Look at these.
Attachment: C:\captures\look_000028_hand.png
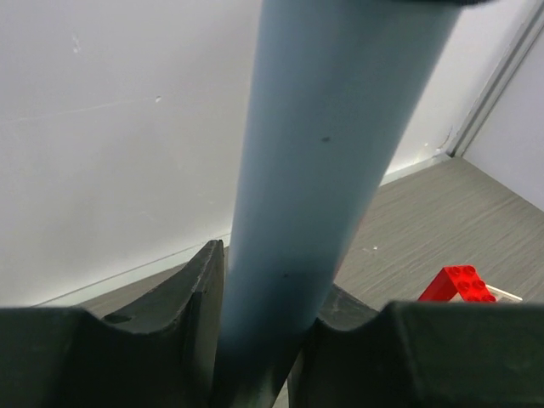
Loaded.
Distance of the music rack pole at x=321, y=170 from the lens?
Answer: The camera depth at the music rack pole at x=321, y=170 is 1.9in.
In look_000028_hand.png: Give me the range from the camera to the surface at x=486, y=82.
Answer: The surface at x=486, y=82 has a depth from the camera of 29.8in.
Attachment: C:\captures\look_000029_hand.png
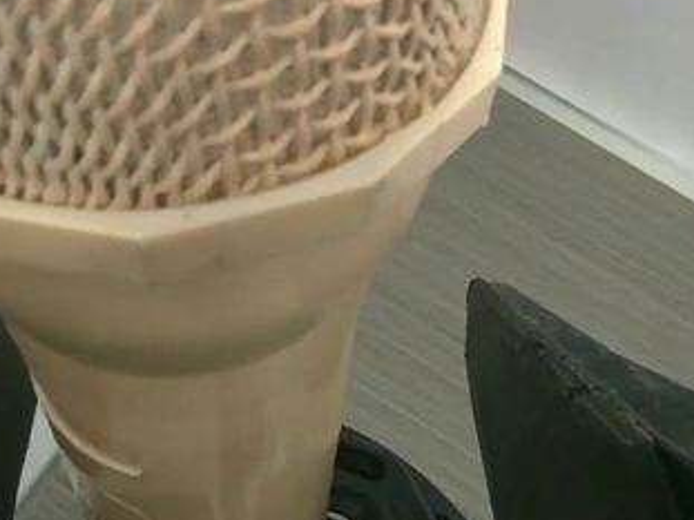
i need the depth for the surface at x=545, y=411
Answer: In this image, the depth of the surface at x=545, y=411 is roughly 4.3in.
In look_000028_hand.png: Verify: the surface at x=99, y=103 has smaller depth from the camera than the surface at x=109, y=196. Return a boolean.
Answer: true
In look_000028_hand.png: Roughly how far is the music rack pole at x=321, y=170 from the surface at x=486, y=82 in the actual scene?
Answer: The 3D distance between the music rack pole at x=321, y=170 and the surface at x=486, y=82 comes to 33.9in.
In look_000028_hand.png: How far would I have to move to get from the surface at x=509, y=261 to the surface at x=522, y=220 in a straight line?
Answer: A string stretched from the surface at x=509, y=261 to the surface at x=522, y=220 would measure 5.4in.
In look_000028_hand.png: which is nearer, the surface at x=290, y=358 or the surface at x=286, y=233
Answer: Out of the surface at x=290, y=358 and the surface at x=286, y=233, closest to the camera is the surface at x=286, y=233.
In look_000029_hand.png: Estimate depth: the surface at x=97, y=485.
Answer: Looking through the camera, the surface at x=97, y=485 is about 4.1in away.
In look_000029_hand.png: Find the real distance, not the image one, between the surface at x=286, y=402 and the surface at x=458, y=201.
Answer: The distance of the surface at x=286, y=402 from the surface at x=458, y=201 is about 18.7in.
